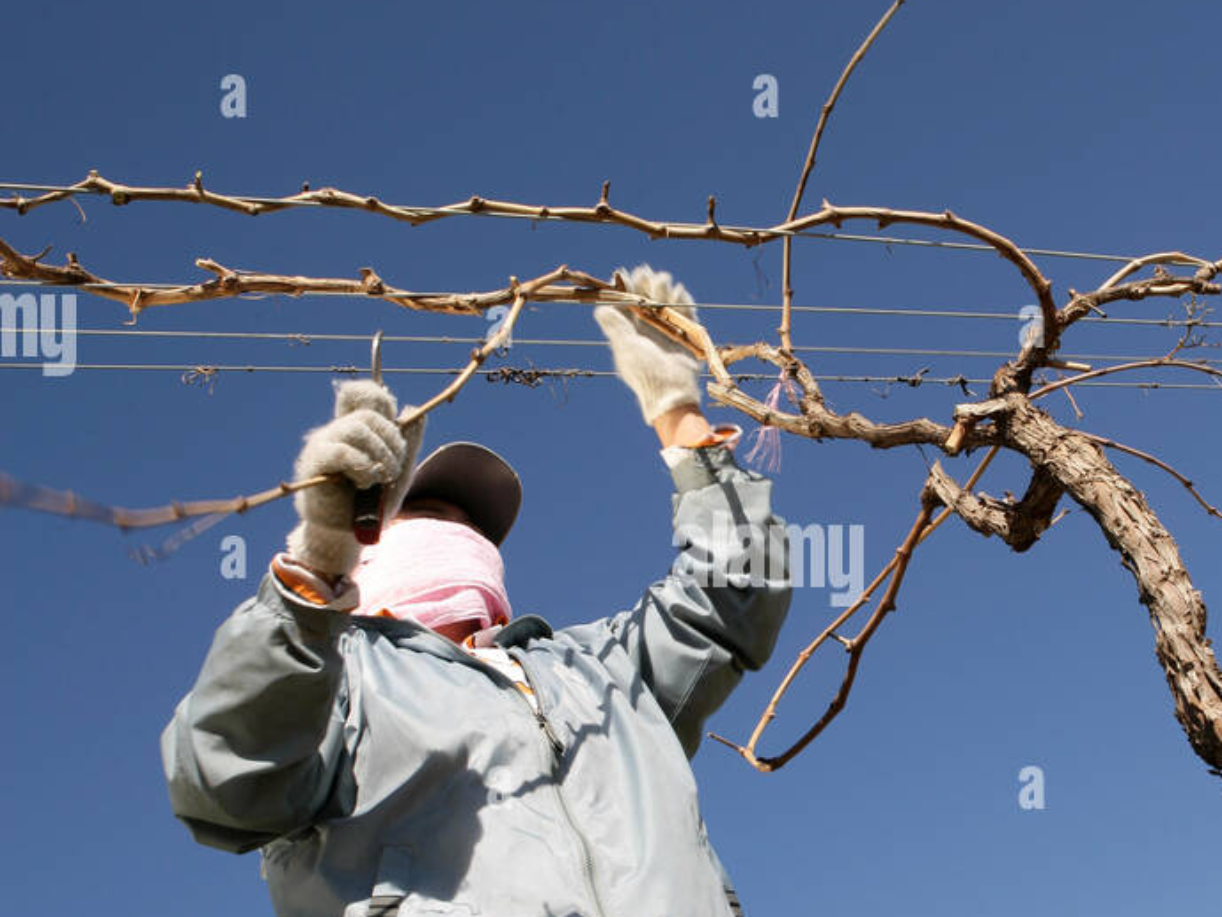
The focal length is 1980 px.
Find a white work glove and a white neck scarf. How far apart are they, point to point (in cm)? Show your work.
White work glove: pixel (348, 472), depth ~ 210.7 cm
White neck scarf: pixel (431, 573), depth ~ 256.7 cm
Gap in the image plane ~ 9.2 cm
Depth gap = 256.7 - 210.7 = 46.0 cm
Distance = sqrt(gap in the image plane**2 + depth gap**2) = sqrt(9.2**2 + 46.0**2) = 46.9 cm
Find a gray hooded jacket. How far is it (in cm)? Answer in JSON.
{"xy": [492, 823], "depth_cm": 218.1}
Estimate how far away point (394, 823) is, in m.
2.155
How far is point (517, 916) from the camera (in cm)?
208.4
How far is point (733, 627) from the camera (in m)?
2.481
